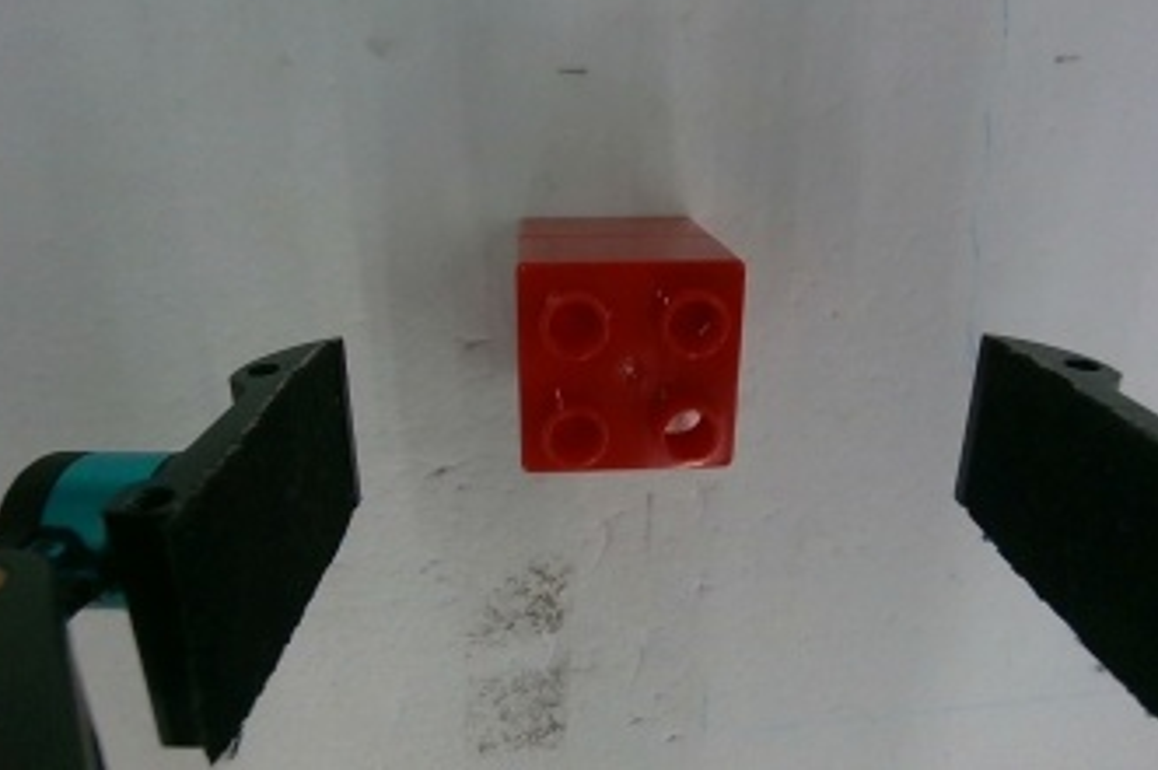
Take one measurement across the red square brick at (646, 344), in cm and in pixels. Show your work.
Actual size ≈ 3.0 cm
Opposite edges: (519, 344), (739, 344)
Size in the image = 739 - 519 = 220 px
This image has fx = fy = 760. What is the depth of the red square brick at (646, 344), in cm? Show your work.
Depth = focal length · actual size / size in the image = 760 · 3.0 / 220 = 10.4 cm
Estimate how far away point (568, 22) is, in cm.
12.6
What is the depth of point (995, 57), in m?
0.132
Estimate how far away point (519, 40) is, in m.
0.126
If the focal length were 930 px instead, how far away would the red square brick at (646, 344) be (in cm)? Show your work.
Depth = focal length · actual size / size in the image = 930 · 3.0 / 220 = 12.7 cm
